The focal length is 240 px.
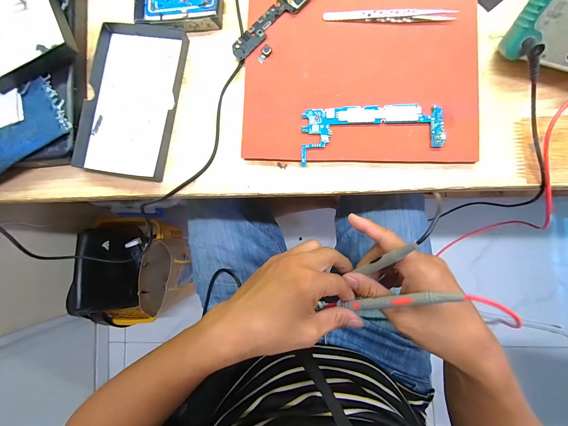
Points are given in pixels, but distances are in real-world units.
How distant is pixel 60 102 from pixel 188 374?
1.050ft

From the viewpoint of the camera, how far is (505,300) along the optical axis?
2.966 ft

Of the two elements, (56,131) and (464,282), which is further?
(464,282)

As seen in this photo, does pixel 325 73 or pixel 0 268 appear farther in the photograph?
pixel 0 268

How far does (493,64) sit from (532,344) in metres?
1.200

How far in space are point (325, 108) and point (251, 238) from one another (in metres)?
0.290

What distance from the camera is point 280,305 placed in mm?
190

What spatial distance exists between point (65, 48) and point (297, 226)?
795 millimetres

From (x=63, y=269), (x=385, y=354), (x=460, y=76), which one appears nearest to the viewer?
(x=460, y=76)

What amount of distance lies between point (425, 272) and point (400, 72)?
207 millimetres

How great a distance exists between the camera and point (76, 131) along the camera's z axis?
0.901 ft

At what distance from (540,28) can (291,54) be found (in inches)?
8.89

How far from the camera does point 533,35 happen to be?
217mm

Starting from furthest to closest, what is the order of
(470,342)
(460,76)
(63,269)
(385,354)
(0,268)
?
(63,269), (0,268), (385,354), (460,76), (470,342)

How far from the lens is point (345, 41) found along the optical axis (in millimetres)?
265

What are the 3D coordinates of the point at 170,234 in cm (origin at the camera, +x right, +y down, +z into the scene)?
(-42.4, 7.9, 89.7)

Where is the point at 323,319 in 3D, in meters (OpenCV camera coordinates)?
(0.035, 0.096, 0.214)

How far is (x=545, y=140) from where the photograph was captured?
9.23 inches

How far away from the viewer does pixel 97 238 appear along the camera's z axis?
77.2 cm

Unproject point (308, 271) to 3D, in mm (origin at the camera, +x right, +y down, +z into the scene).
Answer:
(20, 48, 194)

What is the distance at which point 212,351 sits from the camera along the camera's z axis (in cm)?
19.5

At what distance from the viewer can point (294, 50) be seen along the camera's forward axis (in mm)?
268

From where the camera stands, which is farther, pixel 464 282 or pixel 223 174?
pixel 464 282
